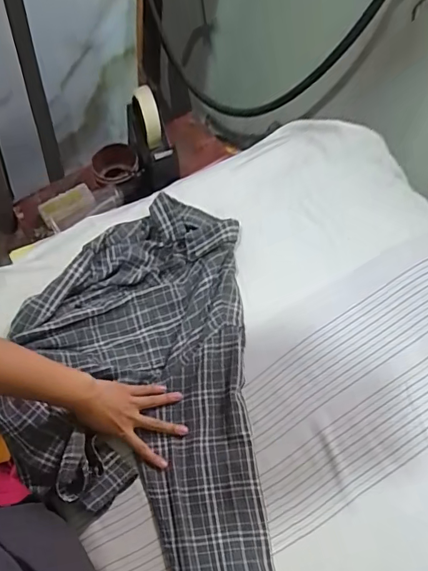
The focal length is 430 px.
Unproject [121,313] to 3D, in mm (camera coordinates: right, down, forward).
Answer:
(-153, 52, 696)

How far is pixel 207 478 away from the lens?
569 mm

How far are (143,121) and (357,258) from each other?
1.554 feet

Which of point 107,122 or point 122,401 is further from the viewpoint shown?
point 107,122

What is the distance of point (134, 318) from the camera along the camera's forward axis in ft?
2.305

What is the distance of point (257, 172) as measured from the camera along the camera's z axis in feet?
2.940

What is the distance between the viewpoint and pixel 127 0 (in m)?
0.997

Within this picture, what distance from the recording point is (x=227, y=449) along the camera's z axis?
59.4cm

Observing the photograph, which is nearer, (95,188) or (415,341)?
(415,341)

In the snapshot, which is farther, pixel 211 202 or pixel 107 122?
pixel 107 122

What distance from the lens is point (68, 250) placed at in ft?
2.557

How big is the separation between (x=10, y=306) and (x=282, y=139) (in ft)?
1.908

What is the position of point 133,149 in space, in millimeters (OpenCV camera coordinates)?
(-162, -223, 911)

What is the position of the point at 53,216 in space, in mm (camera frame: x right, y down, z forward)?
(-302, -111, 838)

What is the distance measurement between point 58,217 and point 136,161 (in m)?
0.173

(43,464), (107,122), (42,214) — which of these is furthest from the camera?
(107,122)

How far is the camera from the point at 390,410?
633 mm

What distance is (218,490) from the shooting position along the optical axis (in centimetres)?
55.9

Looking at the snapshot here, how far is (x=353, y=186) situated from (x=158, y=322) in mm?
410

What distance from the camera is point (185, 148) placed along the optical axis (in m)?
0.978

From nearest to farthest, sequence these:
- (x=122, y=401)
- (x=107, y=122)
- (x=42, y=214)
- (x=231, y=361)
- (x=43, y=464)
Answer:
(x=43, y=464) < (x=122, y=401) < (x=231, y=361) < (x=42, y=214) < (x=107, y=122)

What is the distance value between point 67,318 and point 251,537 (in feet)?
1.377

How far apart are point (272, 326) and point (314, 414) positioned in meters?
0.165
